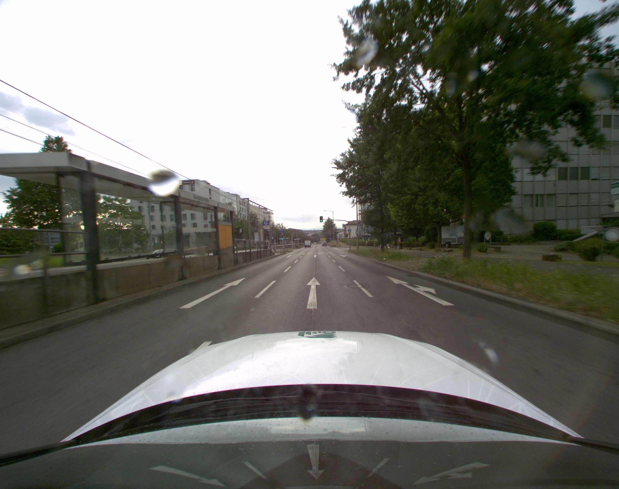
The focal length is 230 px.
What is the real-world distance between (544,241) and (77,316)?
36.5 m

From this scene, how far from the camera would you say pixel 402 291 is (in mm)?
7019

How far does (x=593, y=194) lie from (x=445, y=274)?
38712 mm

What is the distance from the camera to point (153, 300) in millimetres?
6388

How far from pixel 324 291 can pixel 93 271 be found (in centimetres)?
594

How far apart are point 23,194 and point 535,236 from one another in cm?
5321

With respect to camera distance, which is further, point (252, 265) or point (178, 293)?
point (252, 265)

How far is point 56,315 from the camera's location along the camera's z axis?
15.2 feet

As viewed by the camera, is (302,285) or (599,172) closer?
(302,285)

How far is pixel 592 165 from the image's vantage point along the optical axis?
30084 mm

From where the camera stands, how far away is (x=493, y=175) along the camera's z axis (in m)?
7.81

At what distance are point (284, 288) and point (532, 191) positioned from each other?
3695 centimetres

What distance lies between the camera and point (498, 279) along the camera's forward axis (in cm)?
694

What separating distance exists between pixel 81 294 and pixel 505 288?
10.6 metres

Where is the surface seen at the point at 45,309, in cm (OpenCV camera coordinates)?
(-527, 129, 455)

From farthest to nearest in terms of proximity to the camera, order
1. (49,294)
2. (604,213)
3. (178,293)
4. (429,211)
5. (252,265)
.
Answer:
1. (604,213)
2. (429,211)
3. (252,265)
4. (178,293)
5. (49,294)

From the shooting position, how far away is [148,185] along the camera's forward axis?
24.5 feet

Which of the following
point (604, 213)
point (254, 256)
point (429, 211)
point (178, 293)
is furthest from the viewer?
point (604, 213)

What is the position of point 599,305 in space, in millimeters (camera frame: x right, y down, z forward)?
(5187, 1126, 4205)

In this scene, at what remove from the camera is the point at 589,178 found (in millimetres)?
30254

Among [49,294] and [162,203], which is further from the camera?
[162,203]

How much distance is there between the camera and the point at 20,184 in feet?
73.0

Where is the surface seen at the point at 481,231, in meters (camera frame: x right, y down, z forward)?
(21.59, -1.43, 29.88)
